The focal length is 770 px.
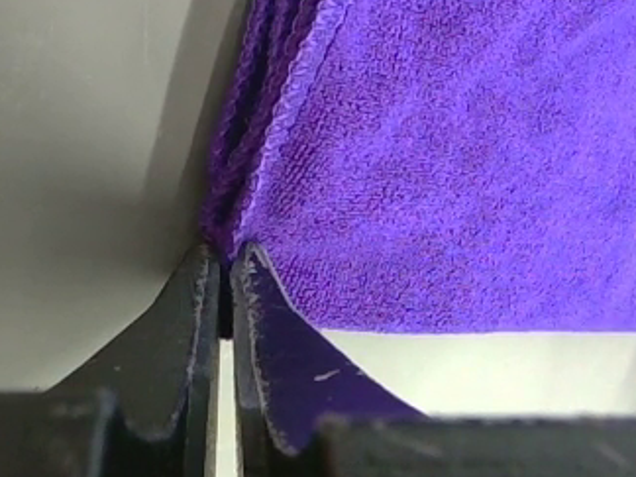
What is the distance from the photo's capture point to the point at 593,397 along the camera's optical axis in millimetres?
310

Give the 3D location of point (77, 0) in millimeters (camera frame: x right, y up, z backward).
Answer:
(-37, 37, -112)

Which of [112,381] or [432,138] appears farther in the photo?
[432,138]

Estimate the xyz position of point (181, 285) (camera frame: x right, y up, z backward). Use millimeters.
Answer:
(-22, -7, -120)

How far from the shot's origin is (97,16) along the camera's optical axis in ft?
0.378

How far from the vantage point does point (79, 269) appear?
0.131m

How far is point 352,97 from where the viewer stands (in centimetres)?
15.0

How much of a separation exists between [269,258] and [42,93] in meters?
0.058

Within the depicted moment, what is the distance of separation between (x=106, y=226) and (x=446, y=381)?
5.27 inches

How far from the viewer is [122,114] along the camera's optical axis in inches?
4.93

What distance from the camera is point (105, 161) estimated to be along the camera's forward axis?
0.126 meters

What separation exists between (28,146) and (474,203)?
0.367 feet

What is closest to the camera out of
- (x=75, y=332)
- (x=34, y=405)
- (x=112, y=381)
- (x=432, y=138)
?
(x=34, y=405)

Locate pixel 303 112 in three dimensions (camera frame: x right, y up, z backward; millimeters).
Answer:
(-3, 24, -144)

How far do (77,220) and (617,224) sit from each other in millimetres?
179

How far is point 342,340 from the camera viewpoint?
0.191m

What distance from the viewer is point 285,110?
139 mm

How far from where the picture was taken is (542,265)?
0.227 meters

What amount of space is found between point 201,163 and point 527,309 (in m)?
0.126

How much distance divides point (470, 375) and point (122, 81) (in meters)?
0.158

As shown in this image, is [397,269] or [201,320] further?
[397,269]

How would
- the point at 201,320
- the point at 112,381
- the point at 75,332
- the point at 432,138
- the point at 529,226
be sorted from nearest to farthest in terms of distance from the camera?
the point at 112,381
the point at 201,320
the point at 75,332
the point at 432,138
the point at 529,226
